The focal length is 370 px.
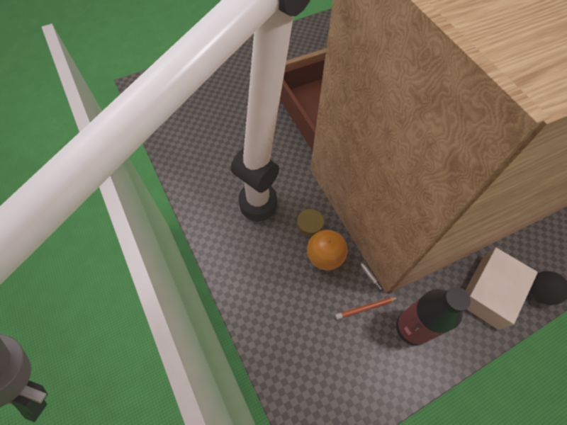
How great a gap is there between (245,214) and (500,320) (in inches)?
18.27

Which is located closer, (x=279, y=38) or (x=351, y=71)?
(x=279, y=38)

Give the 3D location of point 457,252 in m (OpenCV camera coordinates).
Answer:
(0.280, 0.064, 0.602)

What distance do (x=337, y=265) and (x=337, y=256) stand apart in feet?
0.072

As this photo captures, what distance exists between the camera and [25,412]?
427 mm

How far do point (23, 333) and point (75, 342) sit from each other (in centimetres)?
19.3

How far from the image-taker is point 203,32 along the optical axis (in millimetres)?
348

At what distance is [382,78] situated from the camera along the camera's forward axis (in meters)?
0.426

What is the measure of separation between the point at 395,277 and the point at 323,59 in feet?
1.687

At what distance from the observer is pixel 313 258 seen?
63.4 centimetres

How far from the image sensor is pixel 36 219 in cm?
29.9

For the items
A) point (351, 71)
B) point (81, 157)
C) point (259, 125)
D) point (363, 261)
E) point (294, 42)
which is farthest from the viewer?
point (294, 42)

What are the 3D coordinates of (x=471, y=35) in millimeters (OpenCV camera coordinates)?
(160, -151, 319)

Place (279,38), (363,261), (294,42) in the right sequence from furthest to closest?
(294,42) → (363,261) → (279,38)

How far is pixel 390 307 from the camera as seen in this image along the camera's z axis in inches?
25.20

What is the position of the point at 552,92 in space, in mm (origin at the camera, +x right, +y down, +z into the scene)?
(207, -92, 288)

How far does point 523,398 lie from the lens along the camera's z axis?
1.249 m

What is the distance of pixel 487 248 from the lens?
0.695 m

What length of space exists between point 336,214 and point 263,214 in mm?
143

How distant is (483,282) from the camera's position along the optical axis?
0.615m

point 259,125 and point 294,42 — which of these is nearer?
point 259,125

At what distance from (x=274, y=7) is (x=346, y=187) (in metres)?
0.325
